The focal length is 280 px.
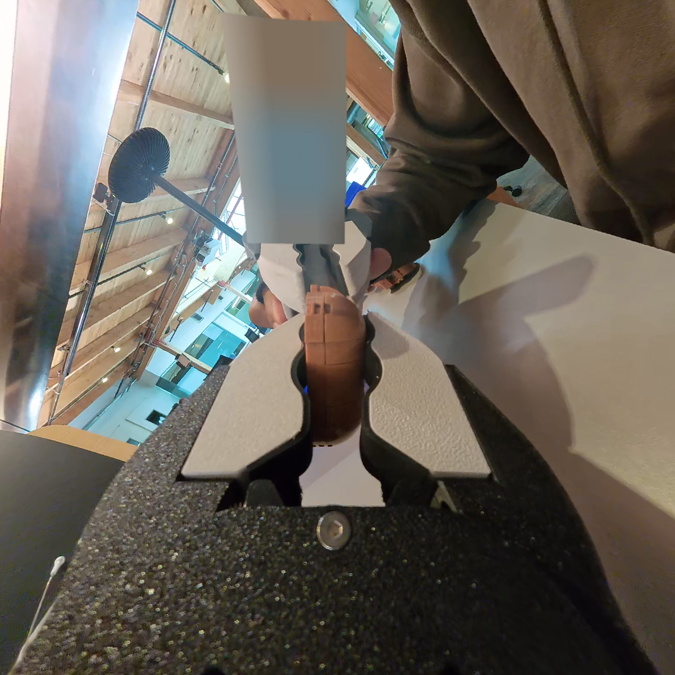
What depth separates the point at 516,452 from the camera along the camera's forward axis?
0.219 ft

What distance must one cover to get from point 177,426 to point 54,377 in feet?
21.314

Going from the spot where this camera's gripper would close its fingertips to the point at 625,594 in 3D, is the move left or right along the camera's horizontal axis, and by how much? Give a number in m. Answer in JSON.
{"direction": "right", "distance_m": 0.108}

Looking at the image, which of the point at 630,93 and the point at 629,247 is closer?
the point at 630,93

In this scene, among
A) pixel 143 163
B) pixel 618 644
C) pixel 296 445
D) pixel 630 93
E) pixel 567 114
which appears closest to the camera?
pixel 618 644

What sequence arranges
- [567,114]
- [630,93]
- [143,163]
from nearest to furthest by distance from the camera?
[630,93]
[567,114]
[143,163]

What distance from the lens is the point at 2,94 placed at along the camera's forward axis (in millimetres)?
1635

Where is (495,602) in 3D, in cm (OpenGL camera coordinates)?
(2.3, -3.9, -4.2)

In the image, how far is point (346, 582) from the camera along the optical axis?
0.044m

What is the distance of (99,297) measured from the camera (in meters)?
4.958

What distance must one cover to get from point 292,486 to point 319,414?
5.1cm

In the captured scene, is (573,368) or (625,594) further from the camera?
(573,368)

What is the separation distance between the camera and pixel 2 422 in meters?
3.326

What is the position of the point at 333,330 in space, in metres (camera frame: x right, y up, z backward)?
(-0.001, 0.002, -0.098)

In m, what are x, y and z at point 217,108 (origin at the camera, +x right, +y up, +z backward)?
(-1.969, 3.756, -4.644)

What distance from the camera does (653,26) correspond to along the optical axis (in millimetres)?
117

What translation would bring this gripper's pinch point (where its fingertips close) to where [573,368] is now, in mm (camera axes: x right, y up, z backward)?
(141, -28, -24)

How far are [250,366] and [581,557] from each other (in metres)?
0.089

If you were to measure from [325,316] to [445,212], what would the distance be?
32.9cm

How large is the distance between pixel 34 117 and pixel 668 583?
302.0cm

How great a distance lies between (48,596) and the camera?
1.190 ft

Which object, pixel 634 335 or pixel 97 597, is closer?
pixel 97 597

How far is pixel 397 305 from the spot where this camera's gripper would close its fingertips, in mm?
319

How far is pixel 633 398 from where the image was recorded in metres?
0.136

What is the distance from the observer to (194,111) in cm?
390.2

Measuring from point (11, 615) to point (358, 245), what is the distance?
587 mm

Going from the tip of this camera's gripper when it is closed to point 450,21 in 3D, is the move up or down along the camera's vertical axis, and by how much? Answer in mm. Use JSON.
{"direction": "up", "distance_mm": 216}
